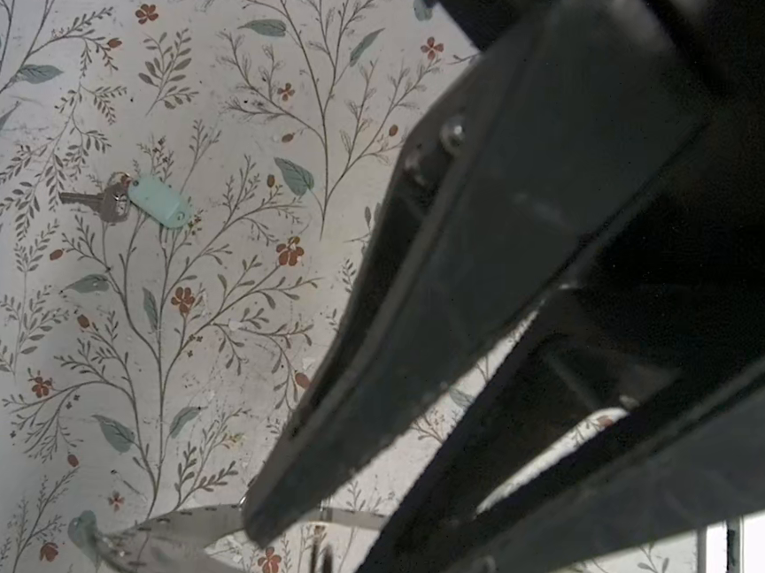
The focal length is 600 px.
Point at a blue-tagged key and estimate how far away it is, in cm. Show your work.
Position in the image: (157, 199)
Edges: (132, 181), (187, 221)
Size in the image = sqrt((187 - 132)**2 + (221 - 181)**2) = 68 px
True size ~ 4.8 cm
Depth = focal length * true size / size in the image = 600 * 4.8 / 68 = 42.4 cm
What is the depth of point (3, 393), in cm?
39.2
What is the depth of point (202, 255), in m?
0.396
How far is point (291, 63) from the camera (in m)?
0.418
